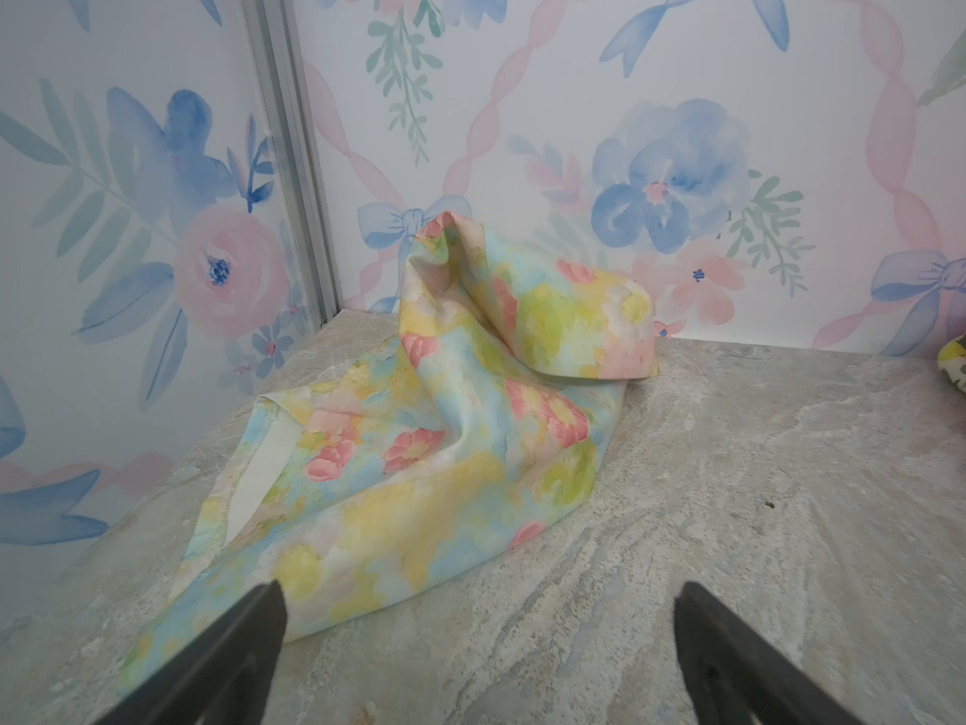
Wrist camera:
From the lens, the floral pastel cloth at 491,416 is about 20.7cm away.
